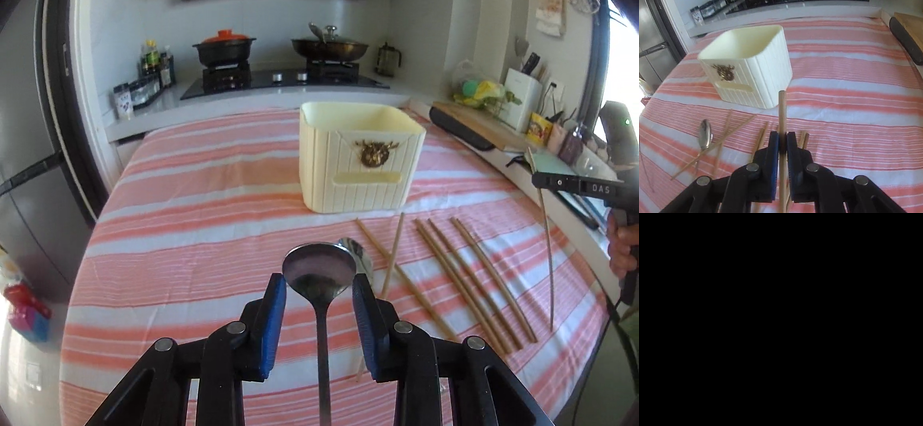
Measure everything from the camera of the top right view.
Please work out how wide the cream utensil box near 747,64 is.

17.7 centimetres

